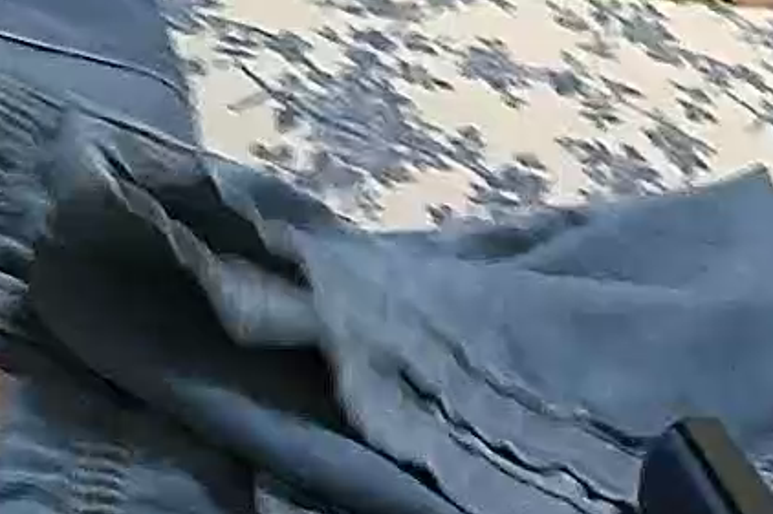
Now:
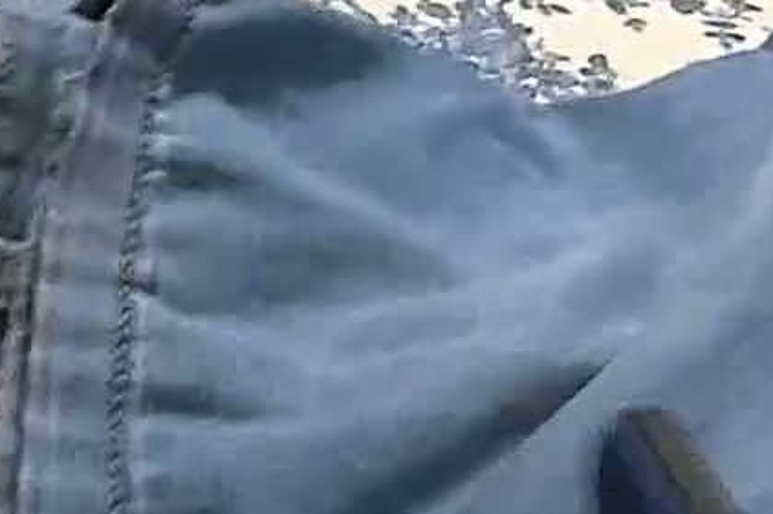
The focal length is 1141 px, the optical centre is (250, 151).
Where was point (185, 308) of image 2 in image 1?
moved
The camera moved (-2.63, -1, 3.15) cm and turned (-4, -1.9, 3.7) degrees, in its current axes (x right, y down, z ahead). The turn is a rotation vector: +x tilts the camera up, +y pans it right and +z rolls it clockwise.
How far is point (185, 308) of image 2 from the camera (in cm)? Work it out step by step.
Match in image 1: it moved, so can't triangulate
Estimated depth ≈ 18.3 cm
